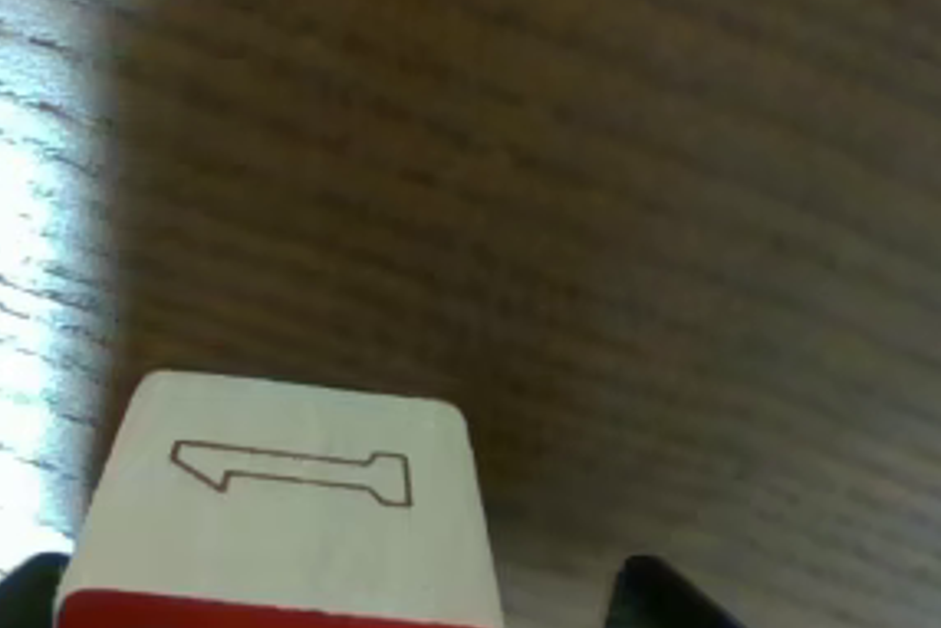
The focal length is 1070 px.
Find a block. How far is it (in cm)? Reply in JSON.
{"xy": [281, 619], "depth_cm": 6.8}
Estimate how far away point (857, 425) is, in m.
0.097
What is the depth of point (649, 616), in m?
0.081
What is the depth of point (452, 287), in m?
0.092
